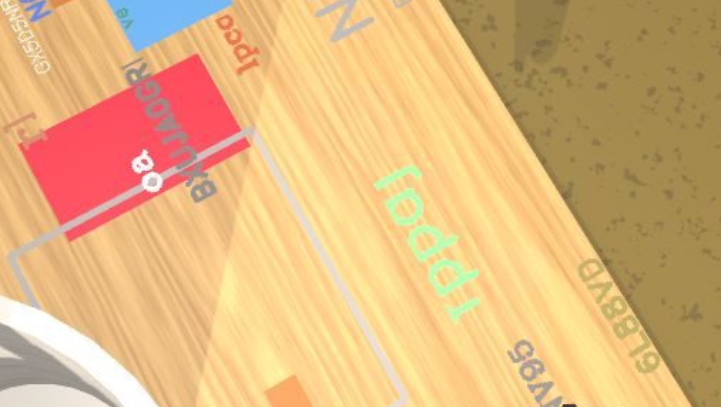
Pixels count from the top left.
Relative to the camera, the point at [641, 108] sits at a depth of 7.9 in.
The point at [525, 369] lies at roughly 7.2 in from the camera.
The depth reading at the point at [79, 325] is 6.7 in.
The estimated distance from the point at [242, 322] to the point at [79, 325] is 1.4 in.
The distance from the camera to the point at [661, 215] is 7.8 in.
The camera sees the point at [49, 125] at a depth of 7.0 in.
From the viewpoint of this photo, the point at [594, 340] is 7.4 in away.
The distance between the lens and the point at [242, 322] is 6.9 in.
